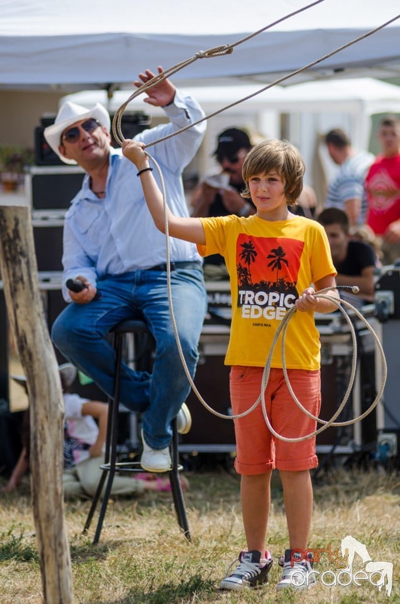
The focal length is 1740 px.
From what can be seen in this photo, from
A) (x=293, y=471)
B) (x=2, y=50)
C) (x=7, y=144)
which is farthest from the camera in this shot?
(x=7, y=144)

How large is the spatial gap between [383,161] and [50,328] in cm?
703

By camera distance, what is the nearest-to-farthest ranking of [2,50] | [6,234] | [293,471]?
1. [6,234]
2. [293,471]
3. [2,50]

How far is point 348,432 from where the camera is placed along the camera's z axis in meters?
9.98

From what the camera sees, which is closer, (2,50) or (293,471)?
(293,471)

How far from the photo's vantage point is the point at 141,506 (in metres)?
9.08

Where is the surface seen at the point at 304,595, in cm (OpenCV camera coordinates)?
(34, 97, 574)

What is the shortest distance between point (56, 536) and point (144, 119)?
5.85m

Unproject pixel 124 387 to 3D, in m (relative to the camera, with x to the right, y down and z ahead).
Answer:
(-0.34, 0.38, 7.77)

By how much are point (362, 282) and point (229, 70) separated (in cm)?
192

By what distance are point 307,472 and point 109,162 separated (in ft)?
8.43

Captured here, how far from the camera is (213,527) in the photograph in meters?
7.80

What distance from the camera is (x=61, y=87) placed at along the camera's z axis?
1245 centimetres

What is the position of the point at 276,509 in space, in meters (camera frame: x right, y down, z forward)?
(0.38, 1.03, 8.68)

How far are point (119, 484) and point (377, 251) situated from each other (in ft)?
17.4

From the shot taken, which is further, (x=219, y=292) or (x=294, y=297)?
(x=219, y=292)

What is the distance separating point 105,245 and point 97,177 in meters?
0.37

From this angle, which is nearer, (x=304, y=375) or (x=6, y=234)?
(x=6, y=234)

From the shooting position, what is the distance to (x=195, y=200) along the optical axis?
44.9ft

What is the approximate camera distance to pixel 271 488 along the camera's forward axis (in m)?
9.64

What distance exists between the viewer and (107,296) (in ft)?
25.4

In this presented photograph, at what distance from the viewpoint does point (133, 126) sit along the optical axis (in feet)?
34.3

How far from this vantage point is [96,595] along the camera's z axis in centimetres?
607
